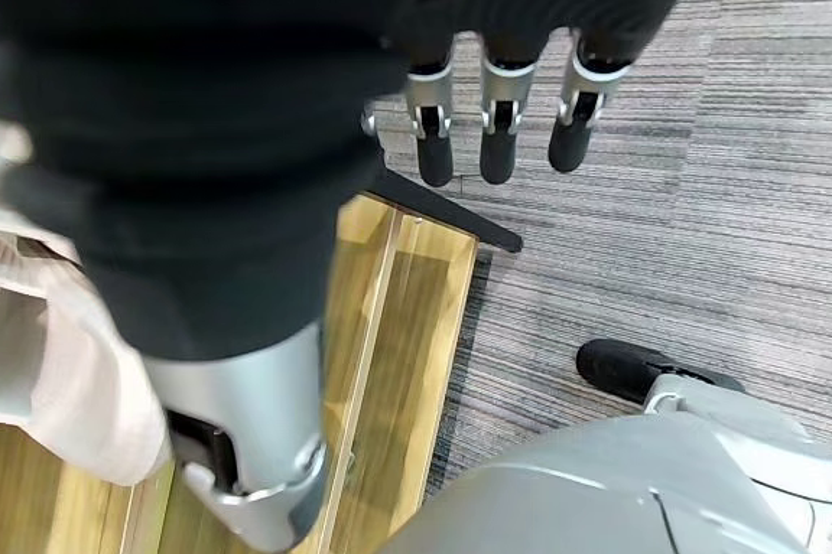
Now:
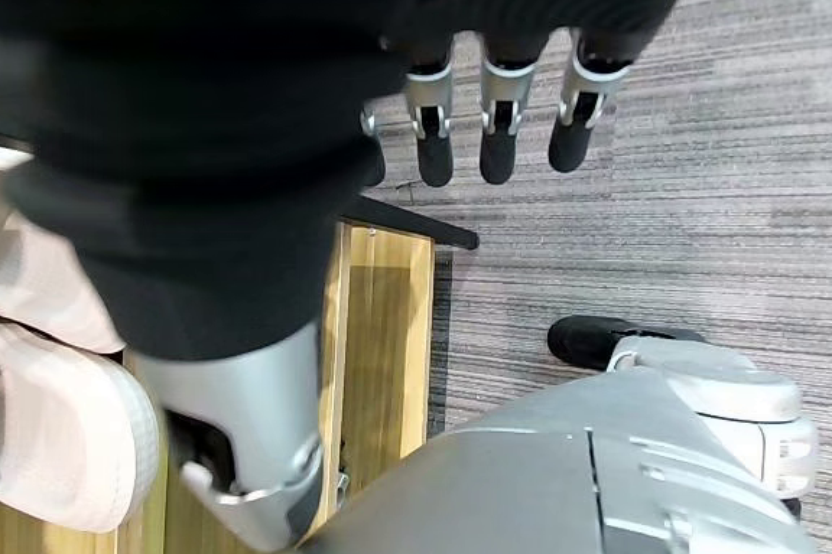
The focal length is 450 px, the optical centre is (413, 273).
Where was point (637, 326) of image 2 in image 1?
[674, 362]
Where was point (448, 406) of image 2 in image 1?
[463, 404]
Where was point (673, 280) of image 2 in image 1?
[721, 321]
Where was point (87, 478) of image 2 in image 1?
[116, 427]
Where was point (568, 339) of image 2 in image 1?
[598, 362]
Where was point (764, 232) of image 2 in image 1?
[830, 289]
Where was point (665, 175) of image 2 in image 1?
[732, 210]
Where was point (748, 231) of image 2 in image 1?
[813, 285]
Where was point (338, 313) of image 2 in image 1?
[377, 293]
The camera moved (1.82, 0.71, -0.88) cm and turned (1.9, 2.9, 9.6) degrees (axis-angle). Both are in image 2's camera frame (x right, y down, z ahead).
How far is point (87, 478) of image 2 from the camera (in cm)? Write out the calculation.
Same point in image 1: (116, 427)
Lens distortion: small
Without the rotation = (116, 427) rotated by (-1.9, -2.9, -9.6) degrees = (111, 501)
Disparity in x = 111 − 87 = 24 px
Pixels from centre = 111 − 413 = -302 px
Depth = (focal length × move right − pixels from centre × move ahead) / disparity = (450 × 1.82 − (-302) × (-0.88)) / 24 = (819 − 265.76) / 24 = 553.24 / 24 = 23.1 cm
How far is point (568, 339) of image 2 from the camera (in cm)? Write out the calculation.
Same point in image 1: (598, 362)
Lens distortion: small
Without the rotation = (598, 362) rotated by (-1.9, -2.9, -9.6) degrees = (586, 346)
Disparity in x = 586 − 568 = 18 px
Pixels from centre = 586 − 413 = 173 px
Depth = (focal length × move right − pixels from centre × move ahead) / disparity = (450 × 1.82 − 173 × (-0.88)) / 18 = (819 − (-152.24)) / 18 = 971.24 / 18 = 54.0 cm
